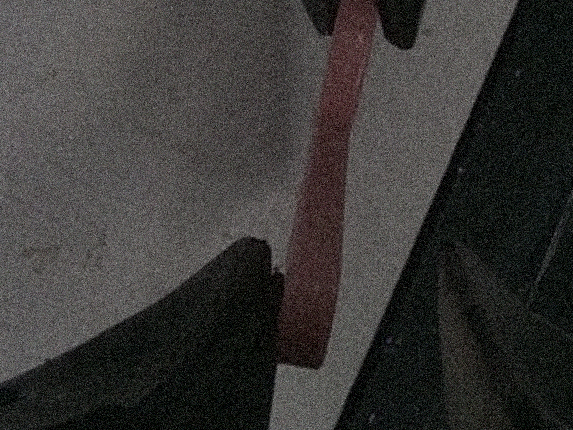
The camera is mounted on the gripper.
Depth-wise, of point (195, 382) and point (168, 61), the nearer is point (195, 382).
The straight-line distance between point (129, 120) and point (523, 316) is 254 mm.
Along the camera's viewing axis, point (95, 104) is 327 mm out.
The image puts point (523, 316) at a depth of 102 mm.
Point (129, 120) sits 331 mm from the camera.
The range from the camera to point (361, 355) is 361 mm.
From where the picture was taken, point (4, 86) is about 319 mm away.
